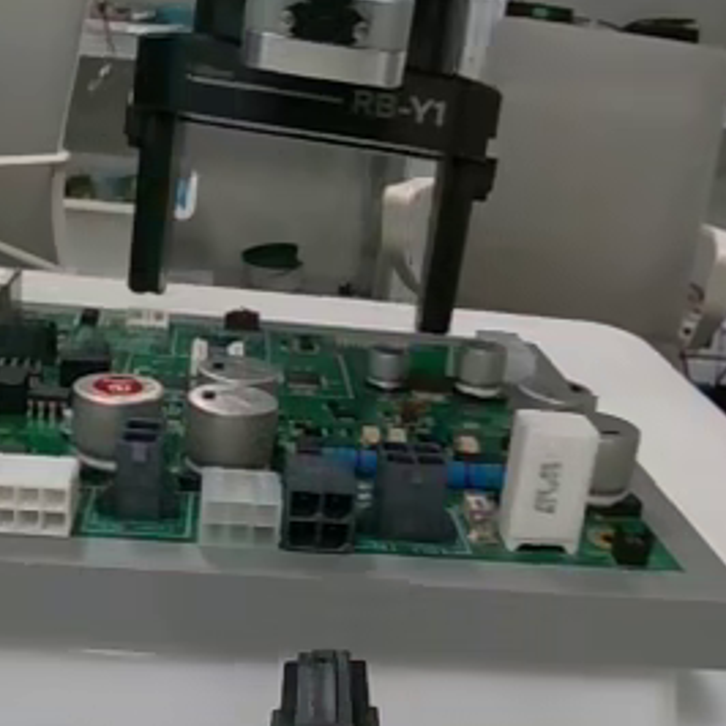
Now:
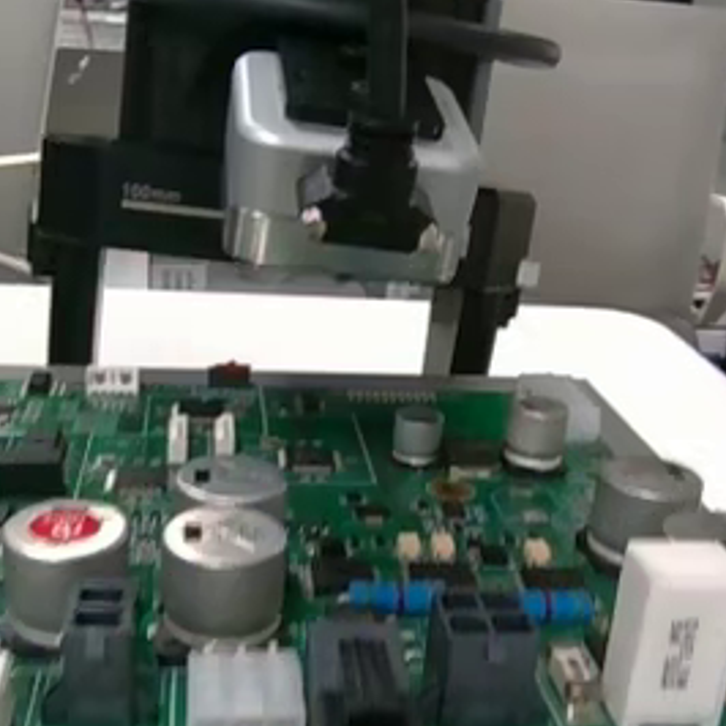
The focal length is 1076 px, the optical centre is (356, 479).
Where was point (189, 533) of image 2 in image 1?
[206, 396]
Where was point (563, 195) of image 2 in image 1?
[560, 218]
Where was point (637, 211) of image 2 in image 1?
[631, 237]
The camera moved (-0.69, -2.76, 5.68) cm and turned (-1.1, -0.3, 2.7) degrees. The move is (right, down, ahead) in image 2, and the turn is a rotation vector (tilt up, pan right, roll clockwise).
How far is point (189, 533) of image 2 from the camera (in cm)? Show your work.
Match in image 1: (206, 396)
Lens distortion: small
Corrected for the turn = (206, 396) rotated by (1.1, 0.3, -2.7) degrees = (207, 382)
Parallax in y = 382 - 533 = -151 px
Pixels from centre = 382 - 479 = -97 px
Depth = (focal length * move down - pixels from centre * move ahead) / parallax = (1076 * (-2.76) - (-97) * 5.68) / (-151) = (-2969.76 - (-550.96)) / (-151) = -2418.8 / (-151) = 16.0 cm
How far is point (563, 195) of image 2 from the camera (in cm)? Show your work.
Match in image 1: (560, 218)
Lens distortion: small
Corrected for the turn = (560, 218) rotated by (1.1, 0.3, -2.7) degrees = (554, 186)
Parallax in x = 554 - 563 = -9 px, too small to triangulate
Depth by eye: about 184.6 cm
